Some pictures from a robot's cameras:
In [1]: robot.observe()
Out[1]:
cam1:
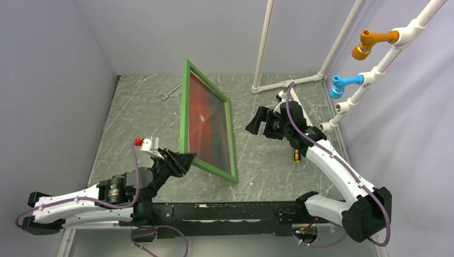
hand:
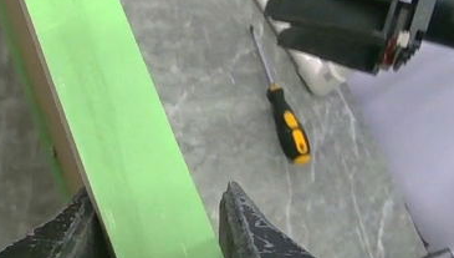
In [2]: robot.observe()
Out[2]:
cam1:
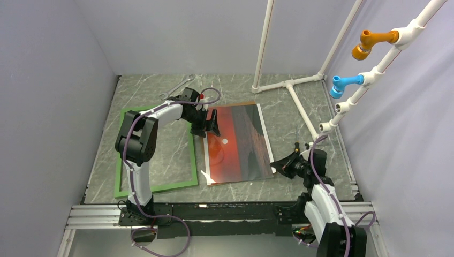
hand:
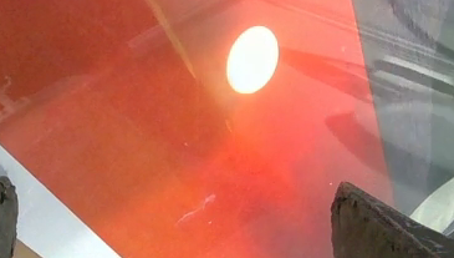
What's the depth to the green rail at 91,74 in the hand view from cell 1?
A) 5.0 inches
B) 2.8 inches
A
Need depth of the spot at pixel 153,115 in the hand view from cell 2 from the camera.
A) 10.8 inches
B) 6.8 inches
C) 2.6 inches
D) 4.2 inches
B
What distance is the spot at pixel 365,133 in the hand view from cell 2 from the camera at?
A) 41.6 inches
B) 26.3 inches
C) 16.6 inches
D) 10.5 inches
D
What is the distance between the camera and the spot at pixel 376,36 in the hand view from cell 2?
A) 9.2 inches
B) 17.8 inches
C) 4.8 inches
A
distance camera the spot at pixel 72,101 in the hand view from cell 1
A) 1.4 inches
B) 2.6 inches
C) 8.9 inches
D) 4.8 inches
D
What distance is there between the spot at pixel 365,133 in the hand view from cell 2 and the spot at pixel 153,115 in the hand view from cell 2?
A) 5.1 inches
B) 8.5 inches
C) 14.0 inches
A
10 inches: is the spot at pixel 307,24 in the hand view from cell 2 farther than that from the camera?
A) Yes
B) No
B
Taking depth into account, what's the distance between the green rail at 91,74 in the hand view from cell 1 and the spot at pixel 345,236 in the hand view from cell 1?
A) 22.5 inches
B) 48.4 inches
A
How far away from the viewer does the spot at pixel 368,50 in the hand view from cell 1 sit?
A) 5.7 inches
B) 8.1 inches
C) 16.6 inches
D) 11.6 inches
C
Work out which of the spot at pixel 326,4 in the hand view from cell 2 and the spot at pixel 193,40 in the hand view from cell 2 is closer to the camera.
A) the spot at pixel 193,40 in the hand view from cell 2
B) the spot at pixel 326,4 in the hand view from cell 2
A
